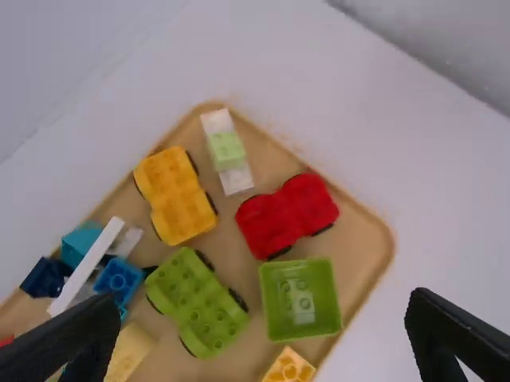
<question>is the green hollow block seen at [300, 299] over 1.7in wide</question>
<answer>Yes.</answer>
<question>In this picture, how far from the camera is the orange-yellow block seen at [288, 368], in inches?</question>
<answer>10.7in.</answer>
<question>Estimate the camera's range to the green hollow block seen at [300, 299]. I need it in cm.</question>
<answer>27.9cm.</answer>
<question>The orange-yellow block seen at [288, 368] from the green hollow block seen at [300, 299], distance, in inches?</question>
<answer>2.4in.</answer>
